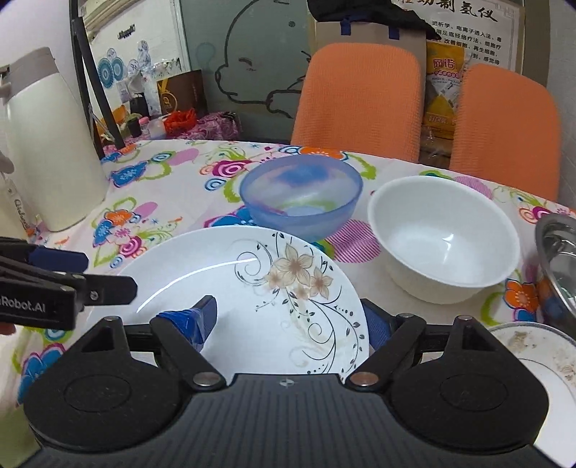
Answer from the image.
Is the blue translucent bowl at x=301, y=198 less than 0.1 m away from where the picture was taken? No
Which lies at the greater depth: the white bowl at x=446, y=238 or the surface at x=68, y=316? The white bowl at x=446, y=238 is farther.
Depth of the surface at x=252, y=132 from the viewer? Looks like 1.501 m.
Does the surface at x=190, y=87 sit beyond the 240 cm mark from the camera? No
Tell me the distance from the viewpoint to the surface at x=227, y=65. About 1.268 m from the camera.
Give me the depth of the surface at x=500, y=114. 0.497 m, roughly.
